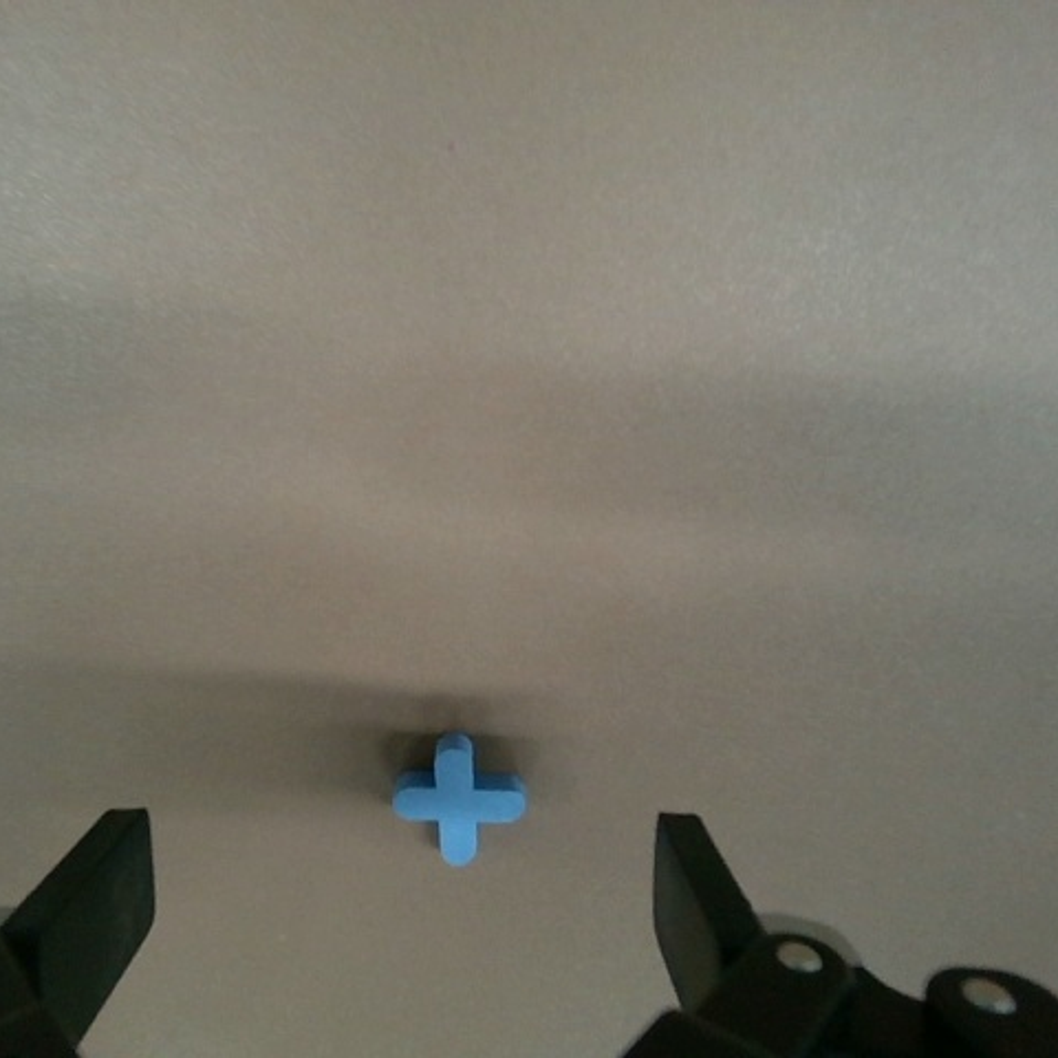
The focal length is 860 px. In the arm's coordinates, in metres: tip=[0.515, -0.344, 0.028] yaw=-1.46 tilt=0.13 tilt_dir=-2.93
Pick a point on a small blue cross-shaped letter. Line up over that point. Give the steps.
Small blue cross-shaped letter: pixel (455, 799)
Where the gripper would land: (409, 788)
Error right in the picture ≈ 0.010 m
Error up in the picture ≈ -0.003 m
Picture right, in the arm's axes = (cos(yaw), sin(yaw)) = (cos(-1.46), sin(-1.46)) = (0.111, -0.994)
Picture up, in the arm's axes = (-sin(yaw), cos(yaw)) = (0.994, 0.111)
Move = error right × picture right + error up × picture up = 0.010 × (0.111, -0.994) + (-0.003) × (0.994, 0.111) = (-0.002, -0.010) m
New position = tip + move = (0.515, -0.344) + (-0.002, -0.010) = (0.513, -0.354) m
Distance to move = √((-0.002)² + (-0.010)²) = 0.010 m
Lined up before moving (within 0.02 m)? 0.010 < 0.02, so yes
